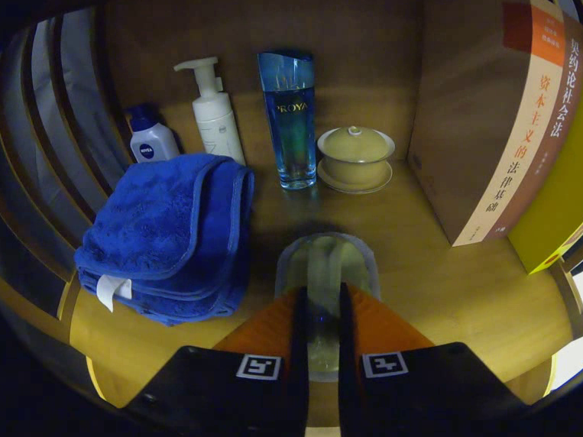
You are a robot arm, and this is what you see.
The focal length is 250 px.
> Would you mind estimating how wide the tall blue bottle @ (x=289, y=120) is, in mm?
49 millimetres.
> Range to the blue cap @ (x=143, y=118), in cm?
26.7 centimetres.
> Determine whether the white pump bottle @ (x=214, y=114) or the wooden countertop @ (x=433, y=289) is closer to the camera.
The wooden countertop.
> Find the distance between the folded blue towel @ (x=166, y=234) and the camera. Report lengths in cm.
17.5 centimetres.
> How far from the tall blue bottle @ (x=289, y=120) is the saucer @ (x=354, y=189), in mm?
122 millimetres.
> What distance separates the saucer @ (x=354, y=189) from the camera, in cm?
30.3 centimetres.
